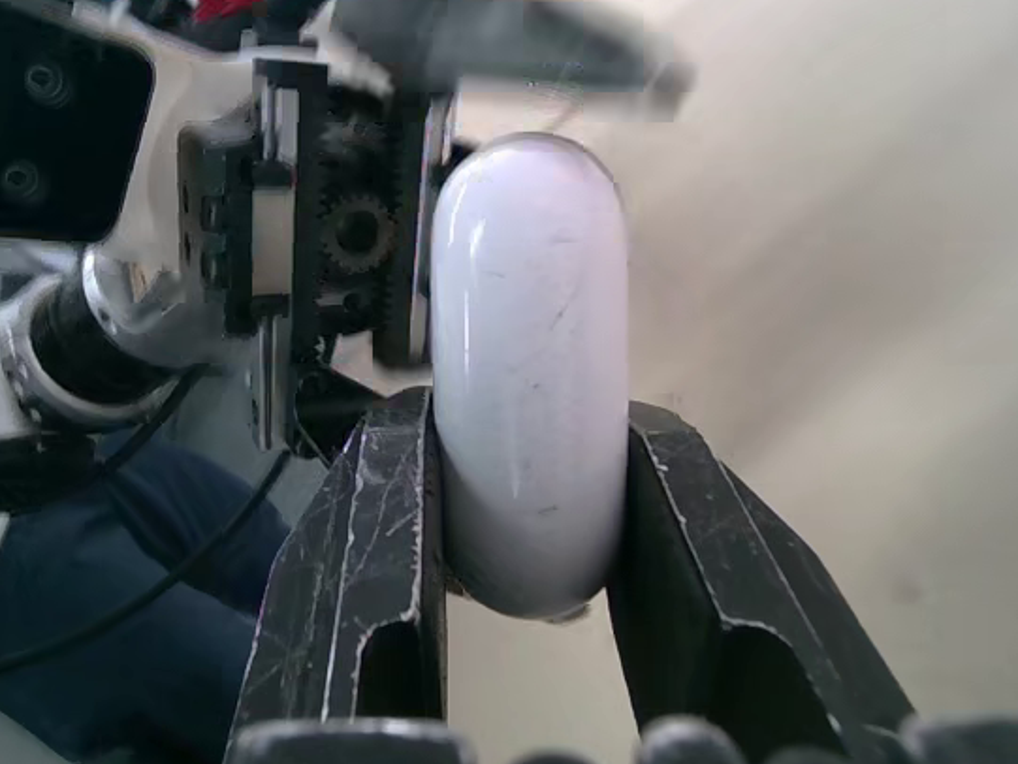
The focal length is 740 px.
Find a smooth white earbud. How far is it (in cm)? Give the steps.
Location: (527, 296)
Endpoints: (529, 134), (529, 616)
Size in the image = 616 - 134 = 482 px
Physical size ≈ 4.9 cm
Distance from the camera = focal length · physical size / size in the image = 740 · 4.9 / 482 = 7.5 cm
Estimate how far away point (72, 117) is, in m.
0.129
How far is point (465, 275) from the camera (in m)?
0.073
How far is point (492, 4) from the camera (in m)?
0.121
